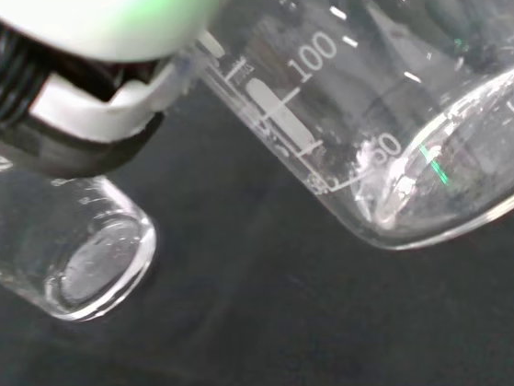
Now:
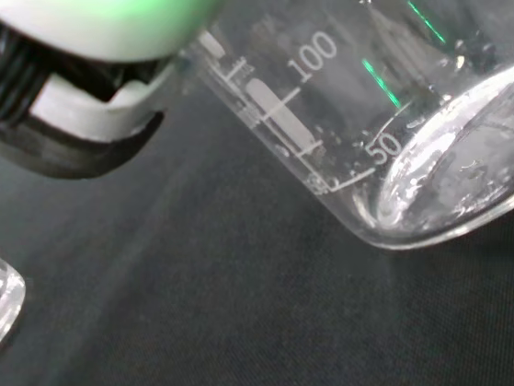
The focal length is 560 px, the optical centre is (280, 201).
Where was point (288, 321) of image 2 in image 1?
[442, 314]
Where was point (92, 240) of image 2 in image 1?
[214, 195]
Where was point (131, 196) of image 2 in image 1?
[246, 158]
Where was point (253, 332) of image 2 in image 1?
[410, 316]
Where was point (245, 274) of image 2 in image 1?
[391, 263]
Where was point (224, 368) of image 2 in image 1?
[390, 341]
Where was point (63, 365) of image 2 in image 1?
[224, 311]
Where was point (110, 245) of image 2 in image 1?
[237, 205]
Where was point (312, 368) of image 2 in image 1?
[471, 355]
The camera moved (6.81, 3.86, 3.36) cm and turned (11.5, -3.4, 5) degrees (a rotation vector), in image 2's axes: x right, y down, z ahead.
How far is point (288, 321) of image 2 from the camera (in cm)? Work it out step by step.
Same point in image 1: (442, 314)
Lens distortion: small
With the camera's turn undone = (442, 314) rotated by (-11.5, 3.4, -5) degrees = (505, 423)
Disparity in x = 505 − 288 = 217 px
Pixels from centre = 505 − 280 = 225 px
Depth = (focal length × move right − pixels from centre × move ahead) ÷ disparity = (560 × 6.81 − 225 × 3.36) ÷ 217 = (3813.6 − 756) ÷ 217 = 3057.6 ÷ 217 = 14.1 cm
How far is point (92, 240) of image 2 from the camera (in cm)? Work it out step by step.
Same point in image 1: (214, 195)
Lens distortion: small
With the camera's turn undone = (214, 195) rotated by (-11.5, 3.4, -5) degrees = (251, 313)
Disparity in x = 251 − 92 = 159 px
Pixels from centre = 251 − 280 = -29 px
Depth = (focal length × move right − pixels from centre × move ahead) ÷ disparity = (560 × 6.81 − (-29) × 3.36) ÷ 159 = (3813.6 − (-97.44)) ÷ 159 = 3911.04 ÷ 159 = 24.6 cm
